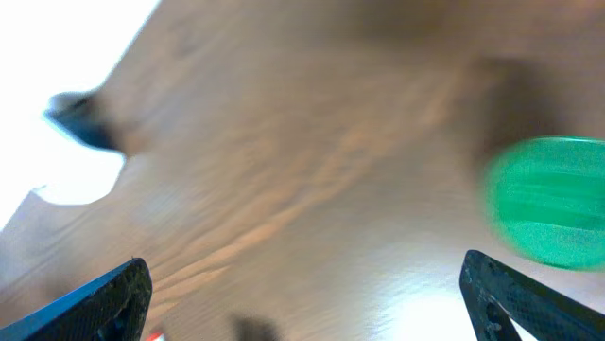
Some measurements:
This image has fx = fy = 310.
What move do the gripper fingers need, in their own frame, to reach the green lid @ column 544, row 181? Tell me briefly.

0.119m right, 0.004m up and 0.061m forward.

